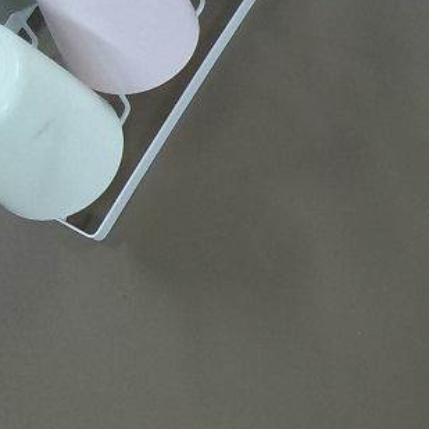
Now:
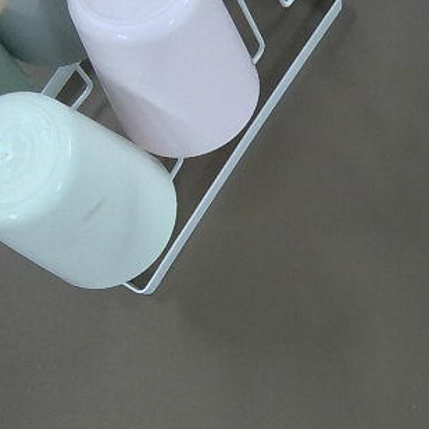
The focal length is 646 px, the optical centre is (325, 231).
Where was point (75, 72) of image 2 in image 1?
[22, 29]
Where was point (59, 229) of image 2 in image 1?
[8, 147]
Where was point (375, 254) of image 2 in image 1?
[317, 194]
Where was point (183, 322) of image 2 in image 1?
[135, 266]
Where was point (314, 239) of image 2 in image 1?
[259, 182]
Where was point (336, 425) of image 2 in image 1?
[285, 355]
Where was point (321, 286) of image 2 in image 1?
[267, 226]
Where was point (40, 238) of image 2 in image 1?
out of view
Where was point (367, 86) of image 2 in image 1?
[304, 38]
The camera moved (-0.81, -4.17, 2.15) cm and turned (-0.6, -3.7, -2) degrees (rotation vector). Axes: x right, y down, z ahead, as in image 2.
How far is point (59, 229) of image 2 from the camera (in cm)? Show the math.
Same point in image 1: (8, 147)
Lens distortion: small
With the camera's turn undone = (8, 147) rotated by (0.6, 3.7, 2) degrees = (61, 133)
Parallax in y = 133 − 229 = -96 px
Pixels from centre = 133 − 231 = -98 px
Depth = (focal length × move down − pixels from centre × move ahead) ÷ parallax = (646 × (-4.17) − (-98) × 2.15) ÷ (-96) = (-2693.82 − (-210.7)) ÷ (-96) = -2483.12 ÷ (-96) = 25.9 cm
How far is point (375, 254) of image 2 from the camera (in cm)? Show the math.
Same point in image 1: (317, 194)
Lens distortion: small
With the camera's turn undone = (317, 194) rotated by (0.6, 3.7, 2) degrees = (360, 188)
Parallax in y = 188 − 254 = -66 px
Pixels from centre = 188 − 231 = -43 px
Depth = (focal length × move down − pixels from centre × move ahead) ÷ parallax = (646 × (-4.17) − (-43) × 2.15) ÷ (-66) = (-2693.82 − (-92.45)) ÷ (-66) = -2601.37 ÷ (-66) = 39.4 cm
